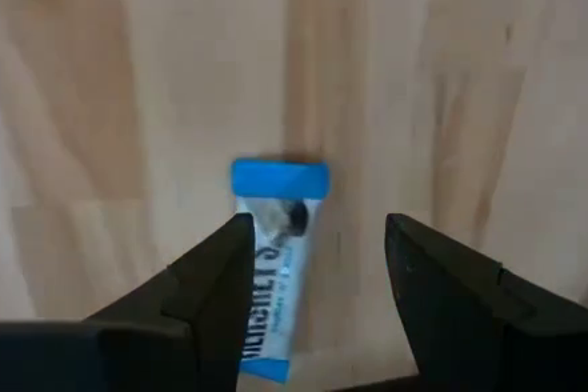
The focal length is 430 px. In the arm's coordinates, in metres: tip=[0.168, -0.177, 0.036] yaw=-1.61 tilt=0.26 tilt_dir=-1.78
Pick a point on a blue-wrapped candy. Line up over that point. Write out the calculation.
Blue-wrapped candy: pixel (272, 272)
Where the gripper would land: (283, 170)
Gap right in the picture ≈ -0.006 m
Gap up in the picture ≈ -0.038 m
Picture right, in the arm's axes = (cos(yaw), sin(yaw)) = (cos(-1.61), sin(-1.61)) = (-0.039, -0.999)
Picture up, in the arm's axes = (-sin(yaw), cos(yaw)) = (0.999, -0.039)
Move = gap right × picture right + gap up × picture up = -0.006 × (-0.039, -0.999) + (-0.038) × (0.999, -0.039) = (-0.038, 0.007) m
Target = tip + move = (0.168, -0.177) + (-0.038, 0.007) = (0.130, -0.170) m
Length of the move = √((-0.038)² + 0.007²) = 0.039 m
Already lined up (within 0.02 m)? 0.039 ≥ 0.02, so no
